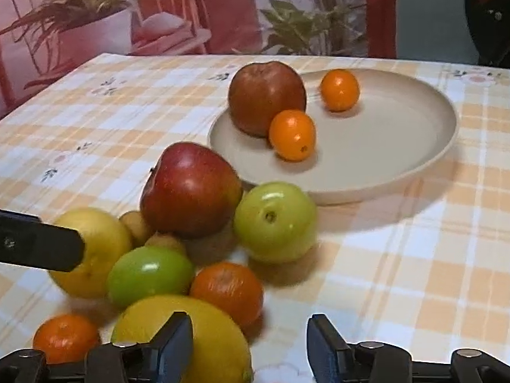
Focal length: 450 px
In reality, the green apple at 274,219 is 5 centimetres wide.
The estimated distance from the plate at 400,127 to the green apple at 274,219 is 17 centimetres.
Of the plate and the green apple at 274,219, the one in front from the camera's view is the green apple.
